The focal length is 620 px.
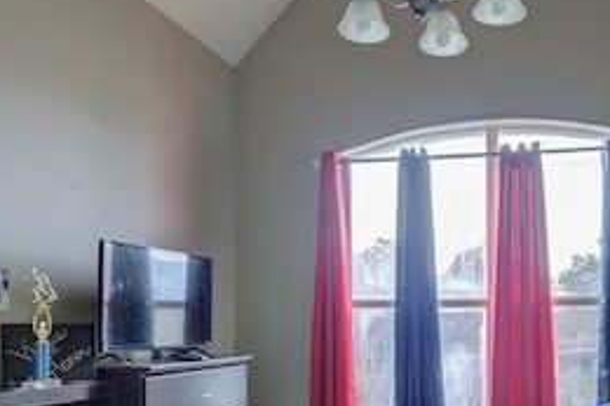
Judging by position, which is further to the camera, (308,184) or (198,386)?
(308,184)

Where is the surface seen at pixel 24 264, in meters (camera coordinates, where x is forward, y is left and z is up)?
(2.72, 1.02, -0.27)

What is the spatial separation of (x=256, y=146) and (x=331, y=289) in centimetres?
106

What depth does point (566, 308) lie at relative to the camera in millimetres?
3312

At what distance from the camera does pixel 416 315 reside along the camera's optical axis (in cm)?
348

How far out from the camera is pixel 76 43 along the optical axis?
3.15 meters

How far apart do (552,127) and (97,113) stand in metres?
2.34

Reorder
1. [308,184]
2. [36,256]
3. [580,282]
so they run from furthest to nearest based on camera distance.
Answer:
[308,184], [580,282], [36,256]

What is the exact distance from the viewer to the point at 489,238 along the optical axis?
3.53 m

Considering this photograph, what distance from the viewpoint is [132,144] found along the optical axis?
3.41 meters

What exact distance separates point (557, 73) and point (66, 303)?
274cm

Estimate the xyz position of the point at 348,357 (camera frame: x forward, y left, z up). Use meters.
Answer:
(3.61, -0.26, -0.91)

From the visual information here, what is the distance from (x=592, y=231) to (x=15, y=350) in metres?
2.81

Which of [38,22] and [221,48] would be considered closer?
[38,22]

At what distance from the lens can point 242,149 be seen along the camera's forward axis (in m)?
4.22

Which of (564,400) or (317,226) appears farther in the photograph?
(317,226)

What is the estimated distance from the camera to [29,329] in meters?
2.64

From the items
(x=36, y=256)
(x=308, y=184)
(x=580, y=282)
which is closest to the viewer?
(x=36, y=256)

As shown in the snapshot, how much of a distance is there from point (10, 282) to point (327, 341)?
1625 millimetres

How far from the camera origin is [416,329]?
346 centimetres

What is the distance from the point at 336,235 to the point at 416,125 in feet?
2.65

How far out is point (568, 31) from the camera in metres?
3.50

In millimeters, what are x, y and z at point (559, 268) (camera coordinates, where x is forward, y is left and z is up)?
(3360, -1469, -364)
